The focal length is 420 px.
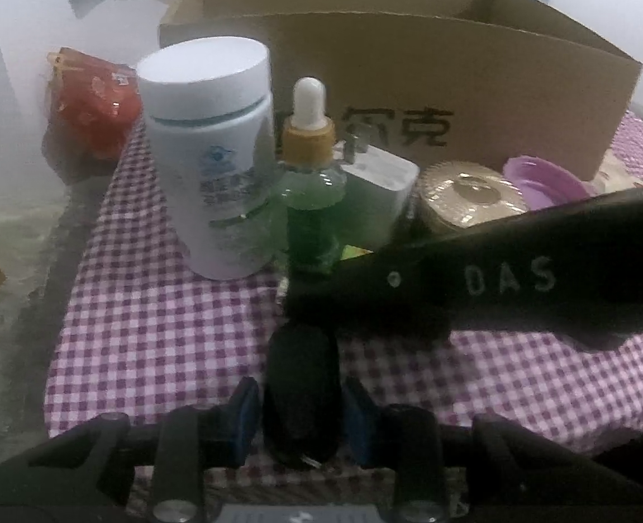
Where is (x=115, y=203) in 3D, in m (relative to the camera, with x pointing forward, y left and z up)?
(0.244, 0.132, 0.039)

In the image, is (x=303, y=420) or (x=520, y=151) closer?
(x=303, y=420)

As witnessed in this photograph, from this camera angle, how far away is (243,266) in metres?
0.201

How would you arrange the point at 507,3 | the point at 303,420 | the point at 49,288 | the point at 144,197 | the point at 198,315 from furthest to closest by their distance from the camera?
the point at 49,288 → the point at 507,3 → the point at 144,197 → the point at 198,315 → the point at 303,420

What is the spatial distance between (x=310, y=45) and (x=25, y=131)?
3.099ft

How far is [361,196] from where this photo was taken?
19.3 centimetres

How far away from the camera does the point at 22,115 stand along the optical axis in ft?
2.474

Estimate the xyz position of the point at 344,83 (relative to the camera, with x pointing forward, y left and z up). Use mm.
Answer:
(204, -13, 93)

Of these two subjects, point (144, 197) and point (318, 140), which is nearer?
point (318, 140)

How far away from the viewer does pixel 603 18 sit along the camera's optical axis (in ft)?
4.368

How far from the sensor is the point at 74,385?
0.530 feet

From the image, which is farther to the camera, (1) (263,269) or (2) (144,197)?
(2) (144,197)

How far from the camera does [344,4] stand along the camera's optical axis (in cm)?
35.6

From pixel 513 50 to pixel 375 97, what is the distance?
88 mm

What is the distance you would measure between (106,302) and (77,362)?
0.119 ft

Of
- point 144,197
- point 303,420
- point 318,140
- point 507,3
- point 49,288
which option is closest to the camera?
point 303,420

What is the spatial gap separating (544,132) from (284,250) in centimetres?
19.4

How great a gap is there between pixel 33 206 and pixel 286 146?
3.524ft

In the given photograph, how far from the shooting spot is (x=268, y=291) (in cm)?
20.5

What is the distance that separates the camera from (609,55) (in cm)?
20.2

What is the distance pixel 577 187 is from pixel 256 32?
0.749 ft

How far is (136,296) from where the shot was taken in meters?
0.199

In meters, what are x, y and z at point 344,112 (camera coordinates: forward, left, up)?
(0.217, -0.013, 0.081)
